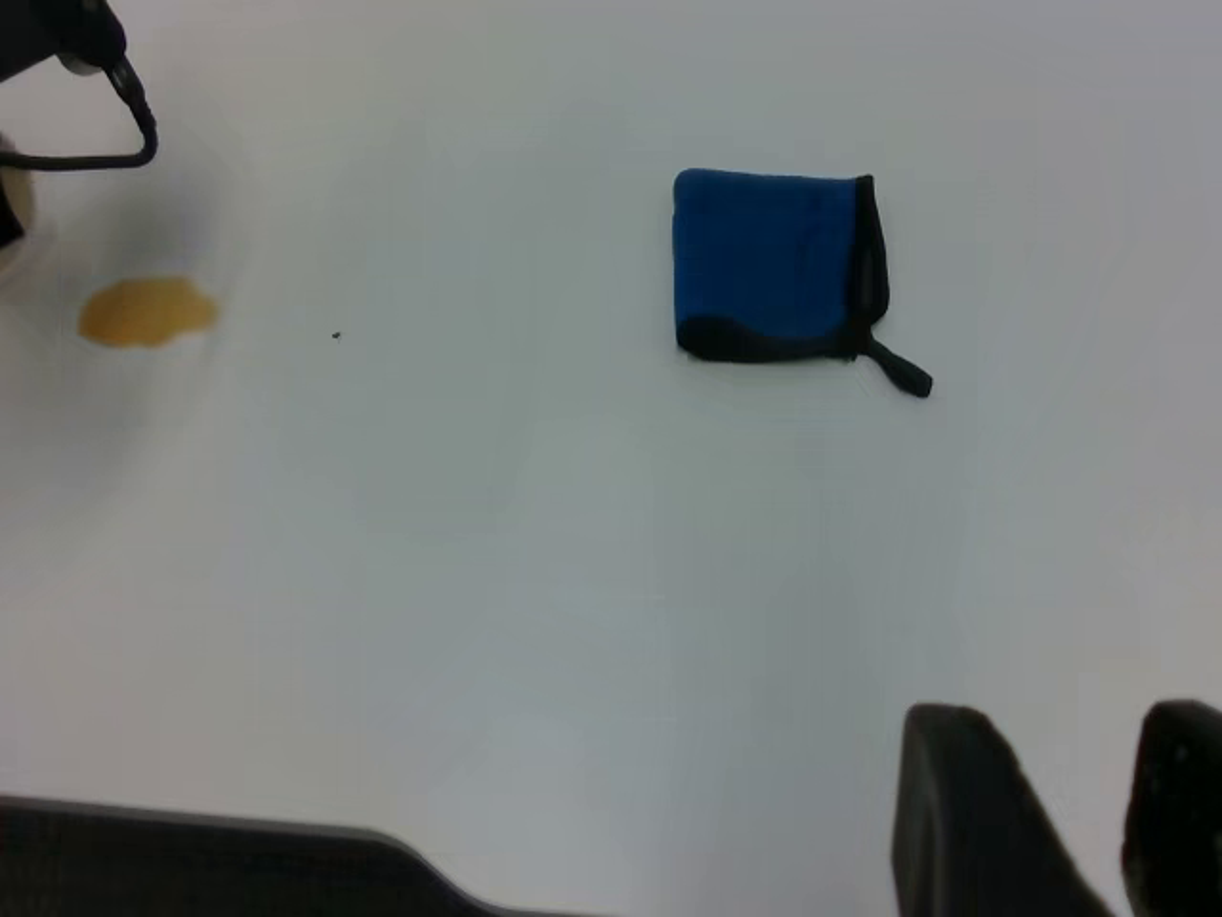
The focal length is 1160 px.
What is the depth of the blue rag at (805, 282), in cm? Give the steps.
Real span ≈ 11.0 cm
Edge pixels: (675, 278), (889, 286)
Apparent span = sqrt((889 - 675)^2 + (286 - 278)^2) = 214 px
Distance = focal length * real span / apparent span = 1160 * 11.0 / 214 = 59.6 cm
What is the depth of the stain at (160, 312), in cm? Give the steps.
Real span ≈ 6.7 cm
Edge pixels: (83, 312), (216, 312)
Apparent span = 216 - 83 = 133 px
Distance = focal length * real span / apparent span = 1160 * 6.7 / 133 = 58.4 cm
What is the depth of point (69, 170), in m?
0.643
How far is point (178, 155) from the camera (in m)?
0.652
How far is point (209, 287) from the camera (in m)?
0.604
